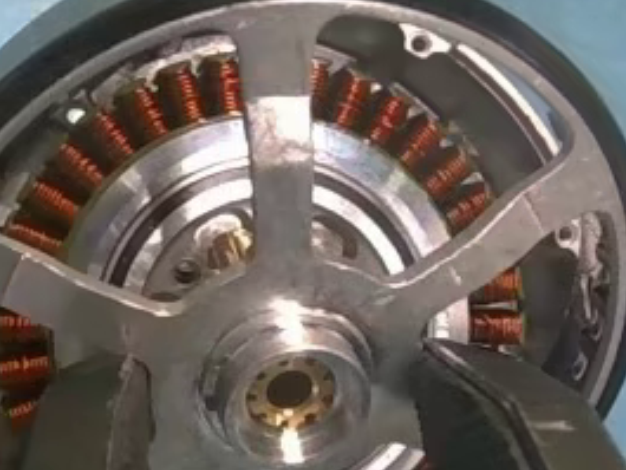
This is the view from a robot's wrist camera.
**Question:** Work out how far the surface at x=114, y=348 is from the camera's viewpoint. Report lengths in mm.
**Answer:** Its depth is about 92 millimeters.

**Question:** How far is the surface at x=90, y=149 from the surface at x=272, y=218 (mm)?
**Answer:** That's roughly 20 millimeters.

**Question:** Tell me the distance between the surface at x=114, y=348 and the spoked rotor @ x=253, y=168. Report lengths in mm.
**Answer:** Looks like 23 millimeters.

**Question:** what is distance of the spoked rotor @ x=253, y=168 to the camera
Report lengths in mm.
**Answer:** It's about 91 millimeters away.

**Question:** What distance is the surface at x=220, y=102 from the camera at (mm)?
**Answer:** It's 94 millimeters away.

